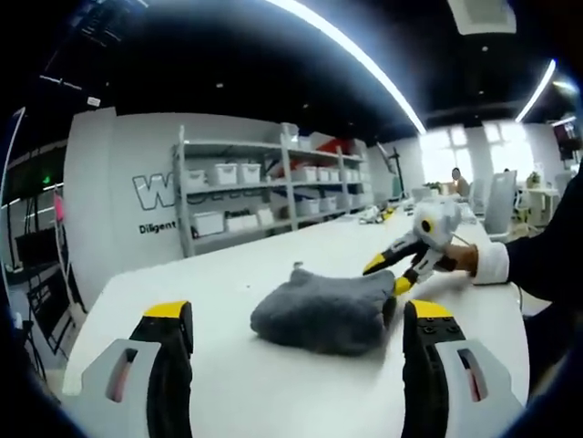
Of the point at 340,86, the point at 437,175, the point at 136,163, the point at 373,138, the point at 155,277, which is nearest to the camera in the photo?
the point at 155,277

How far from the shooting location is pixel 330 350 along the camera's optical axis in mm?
211

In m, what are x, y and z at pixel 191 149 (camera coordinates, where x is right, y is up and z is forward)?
(-1.269, 0.845, 2.022)

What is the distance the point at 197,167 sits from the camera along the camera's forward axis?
8.010ft

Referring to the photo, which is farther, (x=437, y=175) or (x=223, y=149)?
(x=437, y=175)

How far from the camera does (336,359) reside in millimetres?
191

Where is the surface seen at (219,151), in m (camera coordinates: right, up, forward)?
(-1.047, 0.910, 2.408)

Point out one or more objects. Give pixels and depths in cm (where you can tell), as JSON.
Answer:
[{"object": "white table", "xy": [273, 401]}, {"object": "folded grey towel", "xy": [322, 306], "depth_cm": 22.8}]

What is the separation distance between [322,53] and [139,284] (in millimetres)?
2908

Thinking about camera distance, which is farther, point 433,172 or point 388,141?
point 388,141

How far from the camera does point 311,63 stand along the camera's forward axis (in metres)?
2.035

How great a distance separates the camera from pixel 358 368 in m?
0.167

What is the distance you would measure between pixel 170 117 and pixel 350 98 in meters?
3.114

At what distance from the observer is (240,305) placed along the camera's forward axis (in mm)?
379

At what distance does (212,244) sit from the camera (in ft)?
8.263

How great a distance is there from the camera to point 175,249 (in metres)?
2.218

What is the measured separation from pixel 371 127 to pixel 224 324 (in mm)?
5241

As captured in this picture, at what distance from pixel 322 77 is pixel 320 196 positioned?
248.6cm
